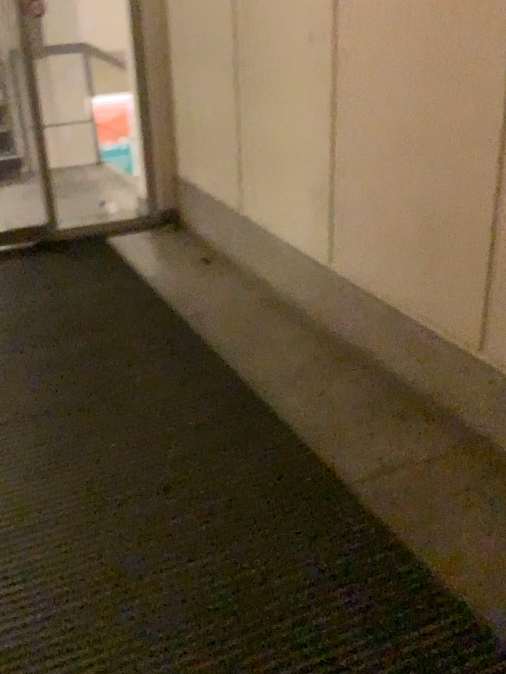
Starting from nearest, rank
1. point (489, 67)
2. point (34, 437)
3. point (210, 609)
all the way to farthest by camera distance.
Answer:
point (210, 609) < point (489, 67) < point (34, 437)

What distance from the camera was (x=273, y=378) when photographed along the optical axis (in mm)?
3004

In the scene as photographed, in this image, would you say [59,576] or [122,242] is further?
[122,242]

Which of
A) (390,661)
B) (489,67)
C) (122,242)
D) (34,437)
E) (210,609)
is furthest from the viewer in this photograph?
(122,242)

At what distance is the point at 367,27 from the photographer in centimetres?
260

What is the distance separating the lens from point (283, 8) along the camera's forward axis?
10.1 ft

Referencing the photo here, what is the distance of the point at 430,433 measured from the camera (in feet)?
8.63

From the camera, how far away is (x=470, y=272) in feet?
7.80

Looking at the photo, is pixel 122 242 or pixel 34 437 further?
pixel 122 242

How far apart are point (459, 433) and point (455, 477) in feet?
0.80

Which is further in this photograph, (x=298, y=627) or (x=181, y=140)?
(x=181, y=140)

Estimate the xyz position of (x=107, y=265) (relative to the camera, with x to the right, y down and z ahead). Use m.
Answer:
(-0.79, -0.39, 4.23)

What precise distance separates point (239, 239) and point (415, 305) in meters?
1.50

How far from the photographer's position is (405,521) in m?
2.22

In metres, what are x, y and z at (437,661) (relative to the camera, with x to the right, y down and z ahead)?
(0.41, 0.72, 1.78)

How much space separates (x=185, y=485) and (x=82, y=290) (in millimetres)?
1758

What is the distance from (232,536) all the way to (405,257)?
1.12 m

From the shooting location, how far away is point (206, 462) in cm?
253

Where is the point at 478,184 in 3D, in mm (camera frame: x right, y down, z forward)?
(645, -437, 2273)

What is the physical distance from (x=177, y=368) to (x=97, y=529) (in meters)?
0.99

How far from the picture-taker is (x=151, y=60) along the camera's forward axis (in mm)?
4619

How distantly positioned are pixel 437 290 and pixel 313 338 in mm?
838

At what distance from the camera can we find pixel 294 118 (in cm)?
322
